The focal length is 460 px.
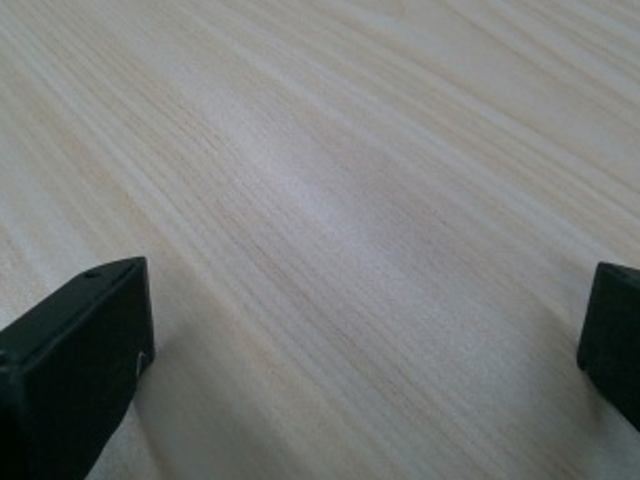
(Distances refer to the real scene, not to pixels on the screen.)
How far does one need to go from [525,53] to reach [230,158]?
3.79 inches

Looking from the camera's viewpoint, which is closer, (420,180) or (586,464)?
(586,464)

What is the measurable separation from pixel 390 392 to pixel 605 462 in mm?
43

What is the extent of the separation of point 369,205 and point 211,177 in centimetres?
4.1

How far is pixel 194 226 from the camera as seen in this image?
0.112m

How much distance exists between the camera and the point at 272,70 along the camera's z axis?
137mm

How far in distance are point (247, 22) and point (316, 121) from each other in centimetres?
4.7

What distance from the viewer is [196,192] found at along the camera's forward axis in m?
0.117

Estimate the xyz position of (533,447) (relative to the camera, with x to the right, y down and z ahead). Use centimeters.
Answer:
(4.2, 4.1, 8.9)

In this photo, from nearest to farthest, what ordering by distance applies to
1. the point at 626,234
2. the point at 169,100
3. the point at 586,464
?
the point at 586,464
the point at 626,234
the point at 169,100

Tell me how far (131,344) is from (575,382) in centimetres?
8.7

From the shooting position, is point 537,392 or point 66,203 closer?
point 537,392

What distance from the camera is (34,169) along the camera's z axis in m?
0.121

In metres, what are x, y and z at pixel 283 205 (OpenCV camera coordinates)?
(-0.009, -0.009, 0.115)

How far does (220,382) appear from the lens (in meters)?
0.095

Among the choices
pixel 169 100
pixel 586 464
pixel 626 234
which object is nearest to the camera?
pixel 586 464

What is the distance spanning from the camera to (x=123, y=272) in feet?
0.235

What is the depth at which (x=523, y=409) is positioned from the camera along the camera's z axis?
3.63 inches

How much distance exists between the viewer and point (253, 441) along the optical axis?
90 millimetres

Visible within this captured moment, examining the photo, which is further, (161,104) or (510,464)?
(161,104)

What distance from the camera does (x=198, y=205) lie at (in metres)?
0.115

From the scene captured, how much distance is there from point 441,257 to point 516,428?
0.039 meters

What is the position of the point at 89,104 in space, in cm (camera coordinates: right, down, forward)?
(-6.6, -3.9, 13.1)
